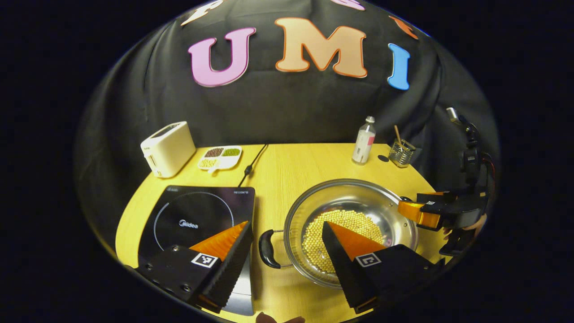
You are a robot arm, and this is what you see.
> Give me the depth of the bottle at (364, 146).
I'd say 42.2 cm.
> Let me know how far beyond the steel pot at (394, 219) the white toaster at (167, 148) sits along the viewing direction.
Estimated 12.6 cm.
> When you look at this photo, can you tell me which of the two, the surface at (362, 92) or the black induction cooktop at (197, 216), is positioned farther away from the camera that took it?
The surface at (362, 92), it's more distant.
> In terms of distance to the camera, which is greater: the surface at (323, 141) or the surface at (375, 223)?
The surface at (323, 141), I'd say.
> For this image, determine the depth of the surface at (393, 154).
Maybe 47.3 cm.
> Measure how far the bottle at (364, 146) and the surface at (252, 78) are from each other.
Around 46.6 cm, point to point.
